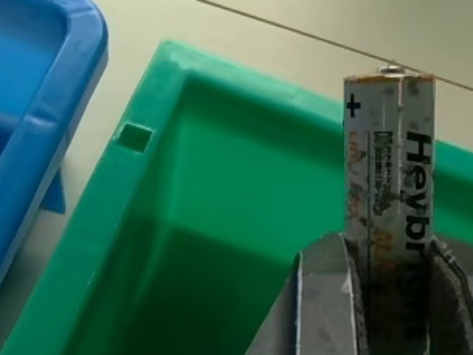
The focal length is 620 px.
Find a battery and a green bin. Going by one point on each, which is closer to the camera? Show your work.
Battery: at (390, 104), depth ≈ 9.0 cm
Green bin: at (193, 220), depth ≈ 22.1 cm
Comparison: 9.0 < 22.1
Answer: battery
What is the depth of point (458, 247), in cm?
8.9
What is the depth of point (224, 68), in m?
0.177
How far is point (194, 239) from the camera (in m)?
0.221
